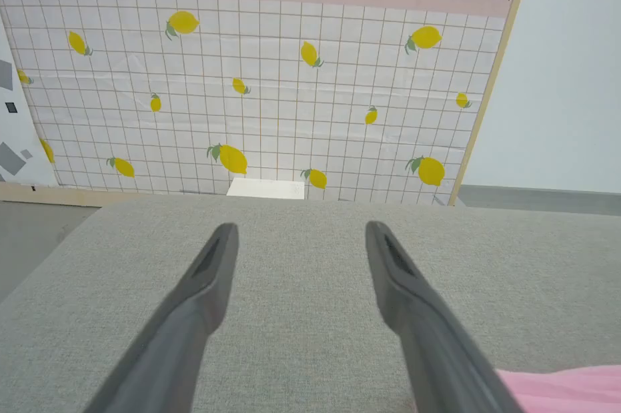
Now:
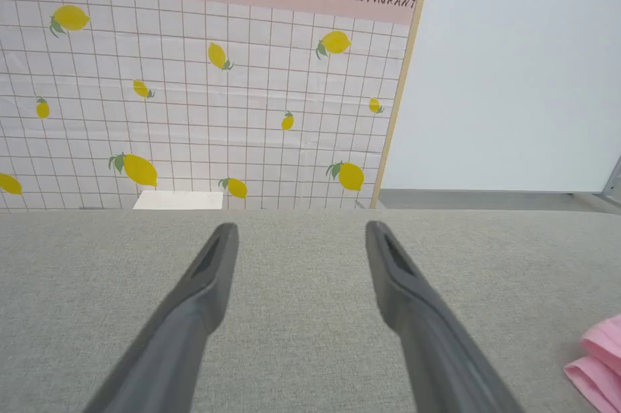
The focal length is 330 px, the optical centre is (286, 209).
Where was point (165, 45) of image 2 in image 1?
[263, 45]
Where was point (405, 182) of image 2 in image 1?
[487, 178]
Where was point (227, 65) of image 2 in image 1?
[317, 63]
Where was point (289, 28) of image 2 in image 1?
[380, 26]
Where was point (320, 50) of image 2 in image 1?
[409, 46]
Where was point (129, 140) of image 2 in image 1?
[225, 132]
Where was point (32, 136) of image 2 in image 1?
[145, 127]
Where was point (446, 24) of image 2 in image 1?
[545, 14]
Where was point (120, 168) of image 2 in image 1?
[216, 157]
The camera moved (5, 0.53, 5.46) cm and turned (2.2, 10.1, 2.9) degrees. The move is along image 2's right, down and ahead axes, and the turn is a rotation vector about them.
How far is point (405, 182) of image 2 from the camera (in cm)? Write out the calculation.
In image 1: (487, 178)
Lens distortion: small
Corrected for the turn = (487, 178) rotated by (-2.2, -10.1, -2.9) degrees = (413, 185)
Parallax in x = 413 − 405 = 8 px, too small to triangulate
Depth ≈ 108.6 cm
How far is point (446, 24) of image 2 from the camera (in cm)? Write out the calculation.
In image 1: (545, 14)
Lens distortion: too large to triangulate
Depth ≈ 86.3 cm
